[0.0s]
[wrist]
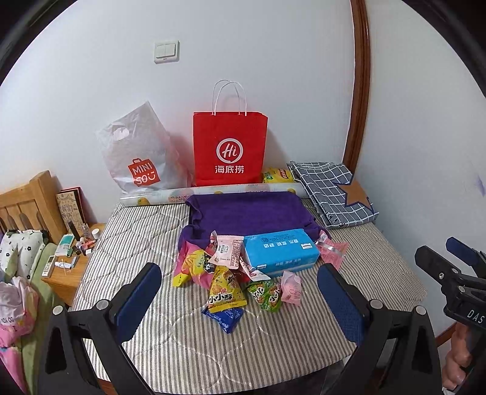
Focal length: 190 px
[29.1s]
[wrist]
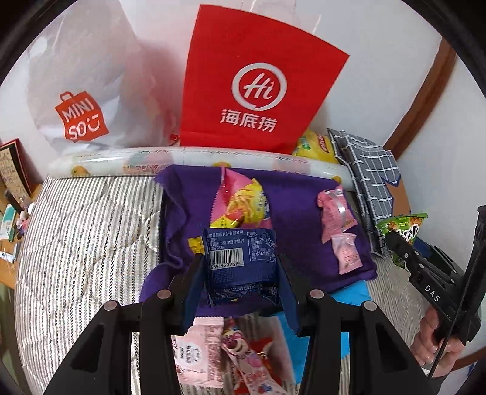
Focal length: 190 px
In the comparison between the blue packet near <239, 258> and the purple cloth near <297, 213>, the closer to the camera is the blue packet.
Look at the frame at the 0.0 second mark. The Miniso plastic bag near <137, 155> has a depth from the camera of 48 cm.
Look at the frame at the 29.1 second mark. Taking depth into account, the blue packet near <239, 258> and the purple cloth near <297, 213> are 23 cm apart.
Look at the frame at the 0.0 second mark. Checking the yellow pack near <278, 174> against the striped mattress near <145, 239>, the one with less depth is the striped mattress.
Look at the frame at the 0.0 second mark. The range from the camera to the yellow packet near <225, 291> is 29 cm.
